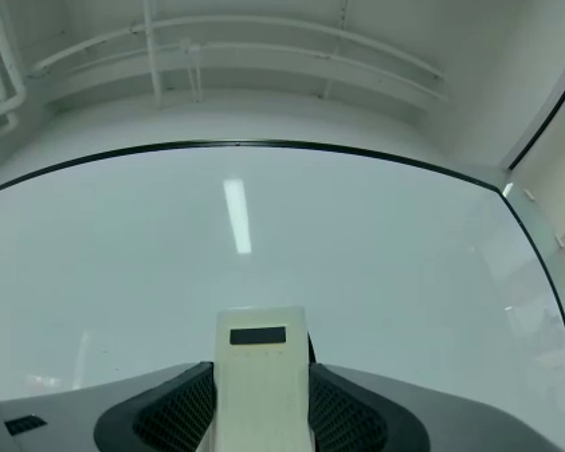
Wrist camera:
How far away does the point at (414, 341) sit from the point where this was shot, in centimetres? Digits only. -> 13.1
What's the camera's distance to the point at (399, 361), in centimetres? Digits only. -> 12.0
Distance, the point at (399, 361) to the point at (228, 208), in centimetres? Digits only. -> 20.1
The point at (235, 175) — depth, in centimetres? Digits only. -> 23.7
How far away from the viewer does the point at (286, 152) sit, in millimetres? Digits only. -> 282
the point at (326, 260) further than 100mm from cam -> yep
